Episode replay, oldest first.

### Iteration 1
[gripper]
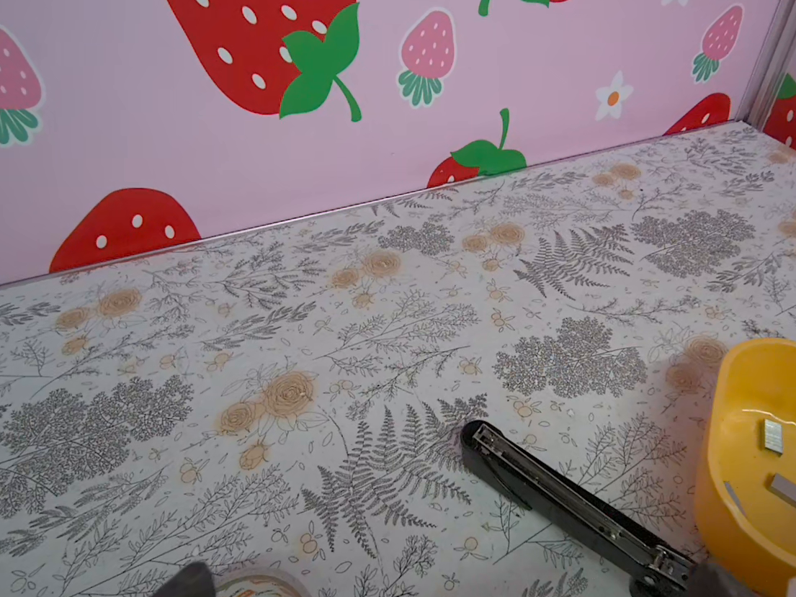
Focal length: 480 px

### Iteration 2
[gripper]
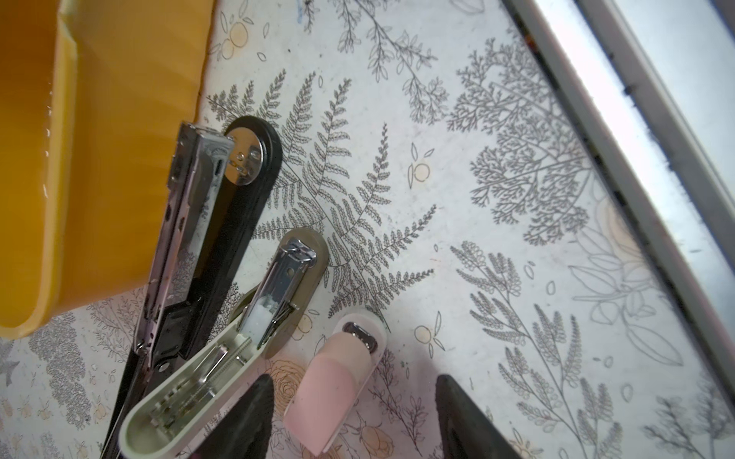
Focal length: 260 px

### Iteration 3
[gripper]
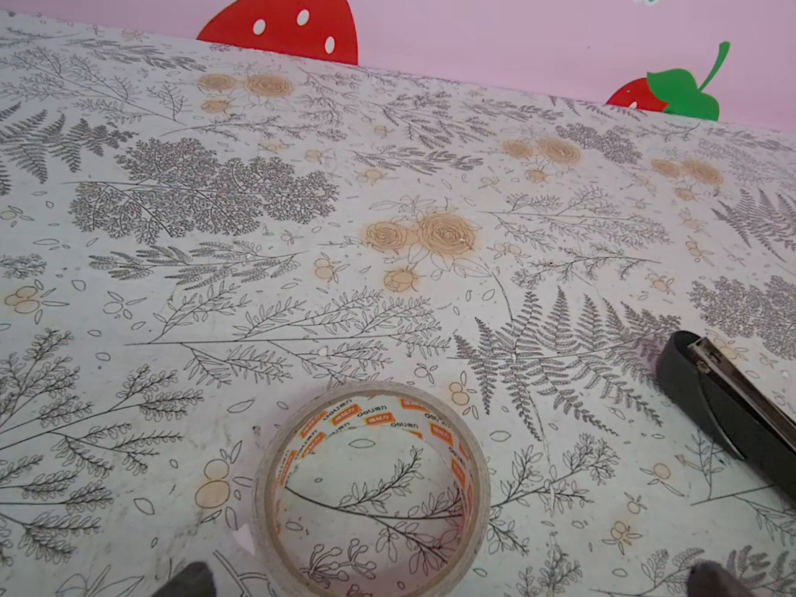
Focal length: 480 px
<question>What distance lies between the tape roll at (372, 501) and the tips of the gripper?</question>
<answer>12.1cm</answer>
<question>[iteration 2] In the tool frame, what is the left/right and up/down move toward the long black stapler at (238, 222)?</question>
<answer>left 6.6cm, up 3.0cm</answer>
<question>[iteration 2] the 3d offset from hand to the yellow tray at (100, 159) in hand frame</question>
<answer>left 11.1cm, up 6.7cm, forward 5.6cm</answer>
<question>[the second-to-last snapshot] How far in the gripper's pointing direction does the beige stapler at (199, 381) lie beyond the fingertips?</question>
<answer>2.0cm</answer>
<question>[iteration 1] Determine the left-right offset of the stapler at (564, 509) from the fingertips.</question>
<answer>right 7.2cm</answer>
